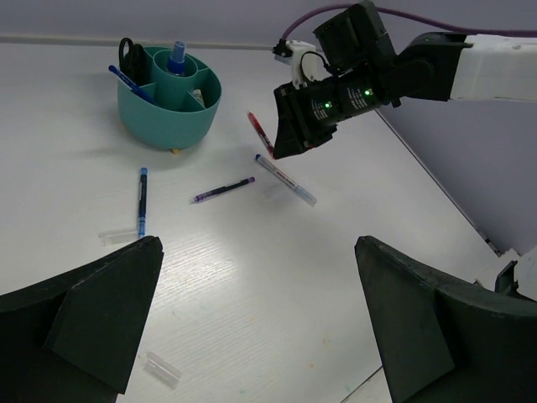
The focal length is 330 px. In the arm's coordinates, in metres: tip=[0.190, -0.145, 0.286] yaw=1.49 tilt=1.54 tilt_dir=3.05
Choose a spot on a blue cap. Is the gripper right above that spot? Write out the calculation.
Blue cap: at (176, 62)
Spot straight below the gripper: (171, 366)
Offset right in the picture ≈ -0.074 m
Offset up in the picture ≈ 0.340 m
Picture right, in the arm's axes = (cos(yaw), sin(yaw)) = (cos(1.49), sin(1.49)) = (0.081, 0.997)
Picture up, in the arm's axes = (-sin(yaw), cos(yaw)) = (-0.997, 0.081)
Move = offset right * picture right + offset up * picture up = -0.074 * (0.081, 0.997) + 0.340 * (-0.997, 0.081) = (-0.345, -0.046) m
Goal = tip + move = (0.190, -0.145) + (-0.345, -0.046) = (-0.155, -0.191) m
Length of the move = sqrt((-0.345)^2 + (-0.046)^2) = 0.348 m
Lined up (within 0.02 m)? 0.348 >= 0.02, so no
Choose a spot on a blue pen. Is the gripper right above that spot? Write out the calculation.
Blue pen: at (137, 90)
Spot straight below the gripper: (171, 366)
Offset right in the picture ≈ -0.113 m
Offset up in the picture ≈ 0.306 m
Picture right, in the arm's axes = (cos(yaw), sin(yaw)) = (cos(1.49), sin(1.49)) = (0.081, 0.997)
Picture up, in the arm's axes = (-sin(yaw), cos(yaw)) = (-0.997, 0.081)
Move = offset right * picture right + offset up * picture up = -0.113 * (0.081, 0.997) + 0.306 * (-0.997, 0.081) = (-0.314, -0.088) m
Goal = tip + move = (0.190, -0.145) + (-0.314, -0.088) = (-0.124, -0.233) m
Length of the move = sqrt((-0.314)^2 + (-0.088)^2) = 0.326 m
Lined up (within 0.02 m)? 0.326 >= 0.02, so no
